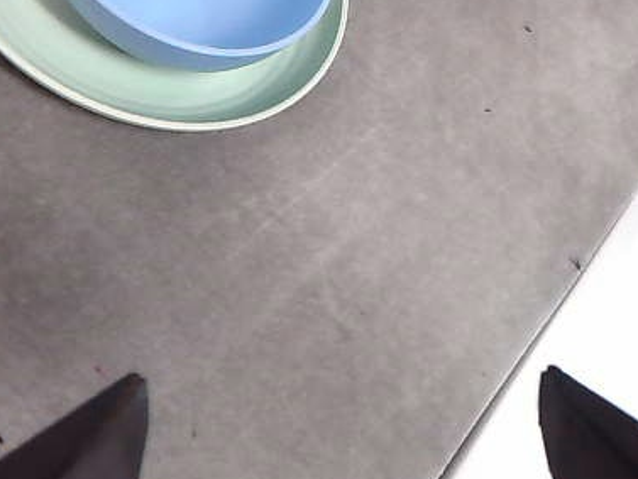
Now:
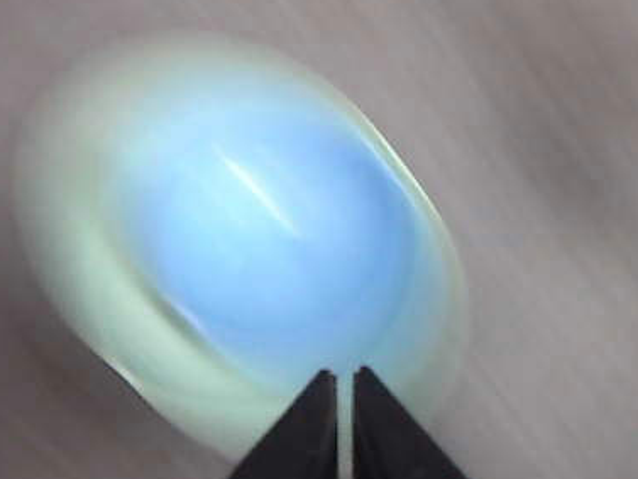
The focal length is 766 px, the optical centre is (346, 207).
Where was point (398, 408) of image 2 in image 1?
on the gripper
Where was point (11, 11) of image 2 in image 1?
out of view
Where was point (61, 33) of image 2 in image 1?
out of view
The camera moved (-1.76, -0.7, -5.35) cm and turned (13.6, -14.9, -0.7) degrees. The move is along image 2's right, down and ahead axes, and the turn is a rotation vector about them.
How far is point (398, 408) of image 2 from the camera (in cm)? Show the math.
Same point in image 1: it moves with the camera, so can't triangulate
Depth: about 10.6 cm
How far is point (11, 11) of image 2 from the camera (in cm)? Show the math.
Same point in image 1: out of view, so can't triangulate
Depth: about 46.5 cm
